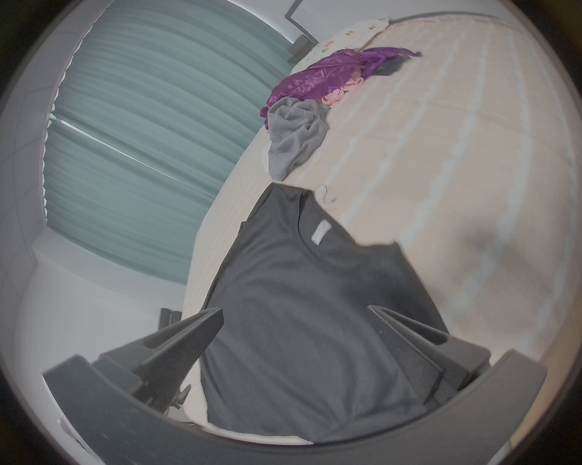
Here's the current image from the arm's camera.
The surface at (182, 108) lies at roughly 988 mm from the camera.
From where the picture was taken, the surface at (257, 116) is about 1275 mm away.
As the crow flies, the surface at (182, 108) to the surface at (249, 366) is 1785 mm.
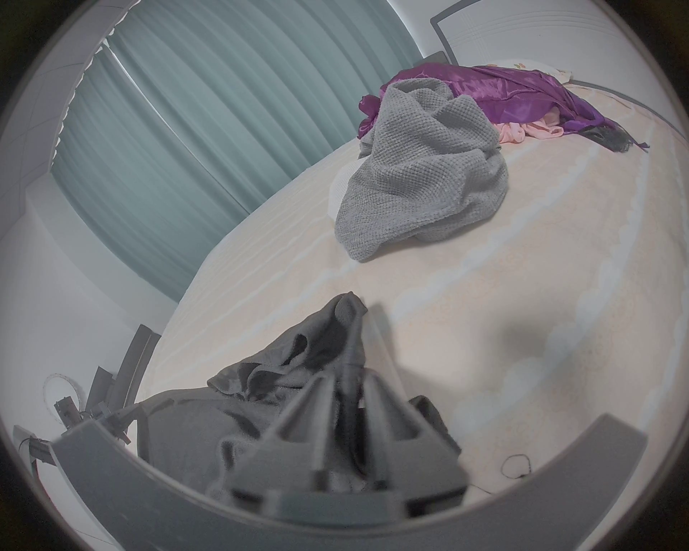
The surface at (368, 182) lies at roughly 164 mm from the camera.
From where the picture was taken, the surface at (322, 109) is about 983 mm away.
As the crow flies, the surface at (271, 165) to the surface at (322, 109) is 528 mm.
